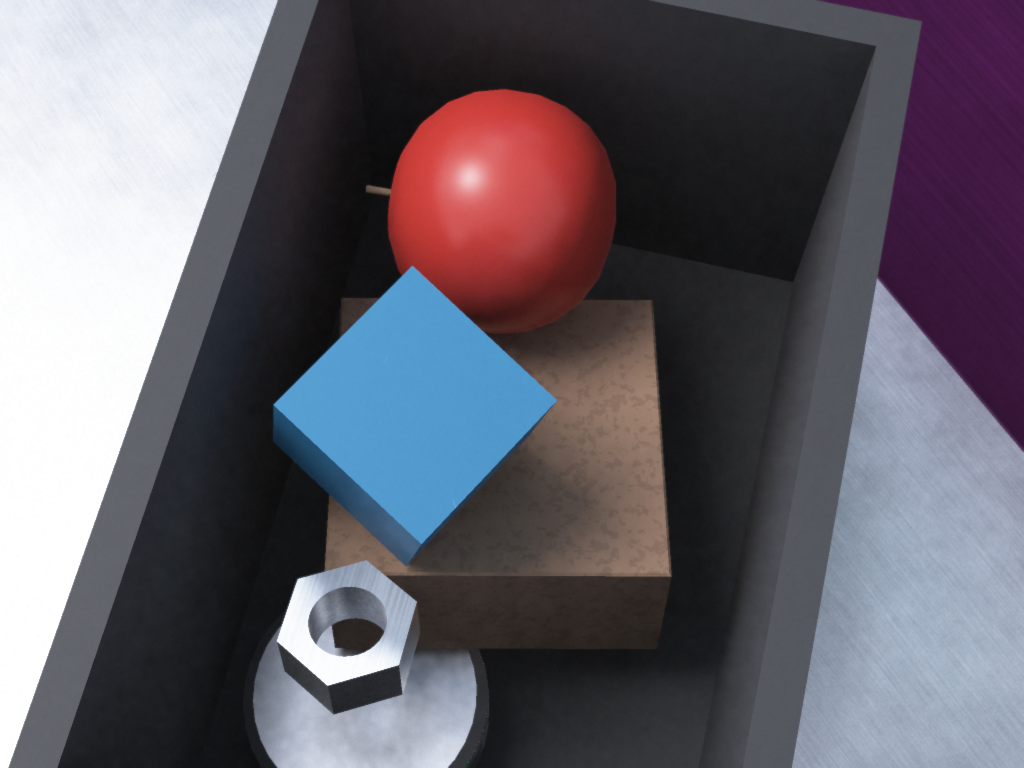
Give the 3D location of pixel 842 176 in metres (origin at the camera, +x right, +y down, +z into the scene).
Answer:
(0.108, -0.068, 0.558)

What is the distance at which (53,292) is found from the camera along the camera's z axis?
27.23 inches

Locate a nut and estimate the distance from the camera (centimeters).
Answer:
[338,604], 54.2 centimeters

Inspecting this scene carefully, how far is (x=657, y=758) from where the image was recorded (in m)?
0.617

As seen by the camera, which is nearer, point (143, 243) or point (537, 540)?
point (537, 540)

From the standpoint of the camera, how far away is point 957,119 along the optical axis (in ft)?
3.251

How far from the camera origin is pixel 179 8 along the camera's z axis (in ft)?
2.445

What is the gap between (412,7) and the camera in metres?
0.579

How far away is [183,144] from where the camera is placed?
0.719 meters

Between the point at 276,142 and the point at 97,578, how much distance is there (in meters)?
0.148

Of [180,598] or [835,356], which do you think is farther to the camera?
[180,598]

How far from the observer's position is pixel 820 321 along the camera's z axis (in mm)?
518

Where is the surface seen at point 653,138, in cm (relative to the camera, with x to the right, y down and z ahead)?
(5.1, -8.9, 61.8)

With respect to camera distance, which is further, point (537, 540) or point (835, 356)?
point (537, 540)

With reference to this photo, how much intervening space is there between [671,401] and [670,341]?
0.026 metres

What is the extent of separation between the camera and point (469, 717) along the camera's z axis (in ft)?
1.927

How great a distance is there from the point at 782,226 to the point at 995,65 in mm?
337

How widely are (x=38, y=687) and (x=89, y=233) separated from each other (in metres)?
0.287
